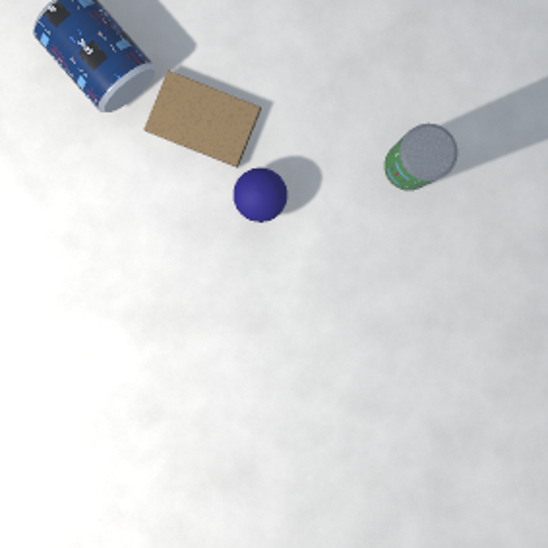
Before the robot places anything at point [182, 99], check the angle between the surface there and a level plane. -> roughly 0°
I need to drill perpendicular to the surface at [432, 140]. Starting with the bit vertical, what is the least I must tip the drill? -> roughly 1°
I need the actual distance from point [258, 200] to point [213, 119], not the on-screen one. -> roughly 11 cm
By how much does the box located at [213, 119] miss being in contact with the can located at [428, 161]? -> roughly 14 cm
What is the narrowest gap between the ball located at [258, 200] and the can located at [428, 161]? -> roughly 11 cm
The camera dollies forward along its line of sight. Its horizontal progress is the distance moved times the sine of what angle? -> roughly 2°
